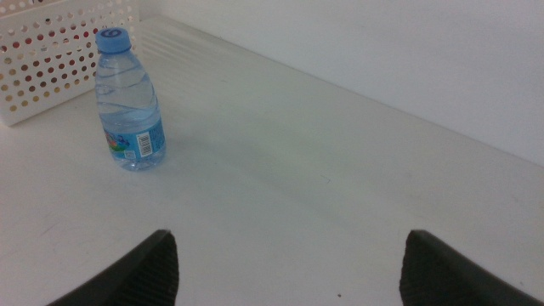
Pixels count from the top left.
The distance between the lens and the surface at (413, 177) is 486 mm.
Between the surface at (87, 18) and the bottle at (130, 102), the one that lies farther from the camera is the surface at (87, 18).
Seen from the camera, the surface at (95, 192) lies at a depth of 445 mm.
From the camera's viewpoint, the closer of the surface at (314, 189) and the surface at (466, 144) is the surface at (314, 189).
